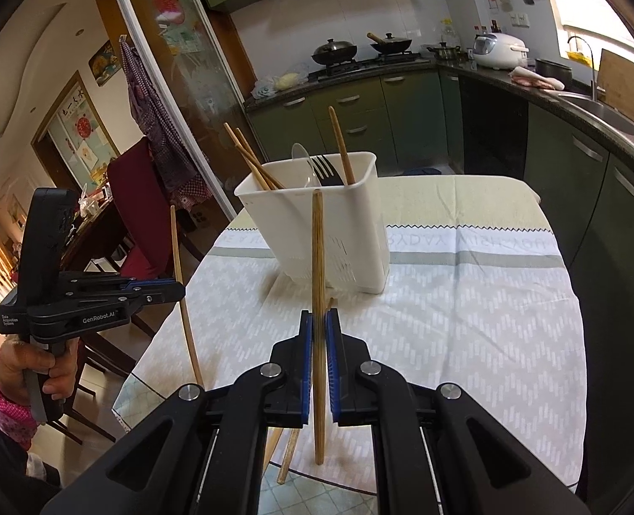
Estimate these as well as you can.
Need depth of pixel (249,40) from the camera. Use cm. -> Roughly 148 cm.
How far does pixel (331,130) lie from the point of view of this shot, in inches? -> 62 in.
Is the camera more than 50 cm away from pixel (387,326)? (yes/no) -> No
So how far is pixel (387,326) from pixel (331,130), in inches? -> They're about 63 in apart.
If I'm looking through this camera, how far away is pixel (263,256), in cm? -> Approximately 43 cm.
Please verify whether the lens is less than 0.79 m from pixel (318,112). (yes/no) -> No
